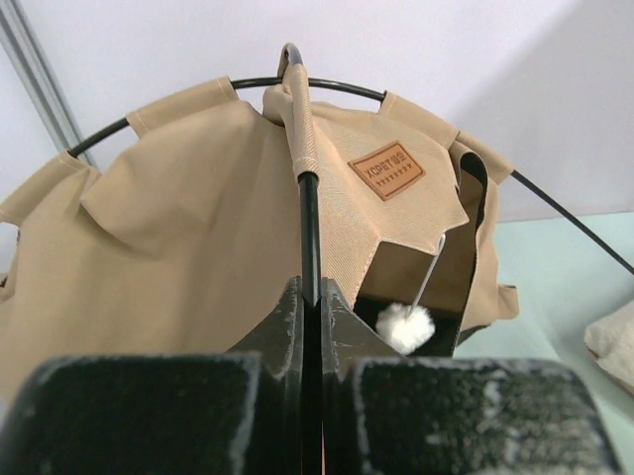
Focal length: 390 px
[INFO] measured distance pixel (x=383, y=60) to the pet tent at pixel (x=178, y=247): 49.4 cm.
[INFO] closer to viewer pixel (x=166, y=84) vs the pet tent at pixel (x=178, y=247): The pet tent at pixel (x=178, y=247).
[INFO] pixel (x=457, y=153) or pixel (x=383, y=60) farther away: Pixel (x=383, y=60).
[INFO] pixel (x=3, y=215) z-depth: 23.2 cm.
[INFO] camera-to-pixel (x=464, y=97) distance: 65.5 cm.
